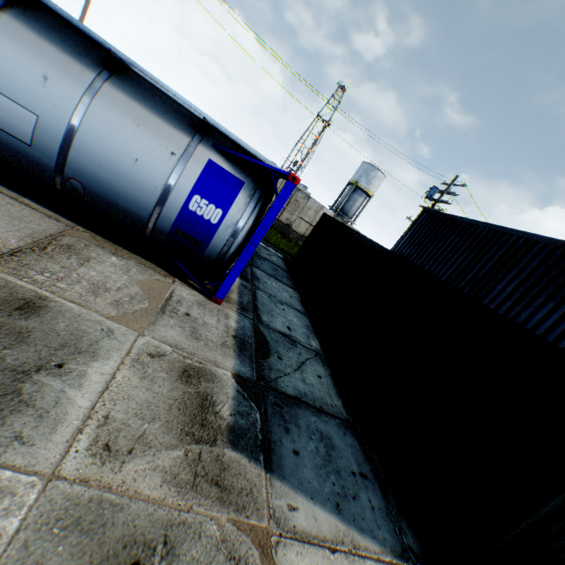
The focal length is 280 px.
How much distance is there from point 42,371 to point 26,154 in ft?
13.4

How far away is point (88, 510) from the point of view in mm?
2072

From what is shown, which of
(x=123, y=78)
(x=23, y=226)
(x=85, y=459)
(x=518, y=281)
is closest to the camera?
(x=85, y=459)

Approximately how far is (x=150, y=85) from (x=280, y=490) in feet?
21.5

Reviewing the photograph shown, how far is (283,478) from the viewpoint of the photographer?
3291mm

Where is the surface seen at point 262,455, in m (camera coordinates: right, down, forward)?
(-0.24, 2.08, 3.40)

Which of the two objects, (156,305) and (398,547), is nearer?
(398,547)

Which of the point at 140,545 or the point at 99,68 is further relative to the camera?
the point at 99,68

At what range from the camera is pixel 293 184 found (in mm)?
5254

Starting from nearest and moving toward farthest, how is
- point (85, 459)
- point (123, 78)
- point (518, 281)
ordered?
point (85, 459) → point (123, 78) → point (518, 281)

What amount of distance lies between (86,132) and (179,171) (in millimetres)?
1491

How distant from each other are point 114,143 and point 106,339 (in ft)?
10.8

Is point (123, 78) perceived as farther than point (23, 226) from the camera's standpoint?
Yes

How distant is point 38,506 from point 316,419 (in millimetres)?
3556

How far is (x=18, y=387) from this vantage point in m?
2.48

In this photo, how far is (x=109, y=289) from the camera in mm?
4332

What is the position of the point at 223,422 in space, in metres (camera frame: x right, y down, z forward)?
(-0.72, 1.72, 3.47)

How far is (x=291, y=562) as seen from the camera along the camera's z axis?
2.58 m

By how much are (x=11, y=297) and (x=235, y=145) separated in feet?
14.2

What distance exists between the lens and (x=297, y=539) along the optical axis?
279 centimetres

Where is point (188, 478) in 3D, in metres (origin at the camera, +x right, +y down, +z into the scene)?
(-0.89, 1.86, 2.67)

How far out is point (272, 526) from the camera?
9.04 ft

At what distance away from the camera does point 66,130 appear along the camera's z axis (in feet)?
14.9
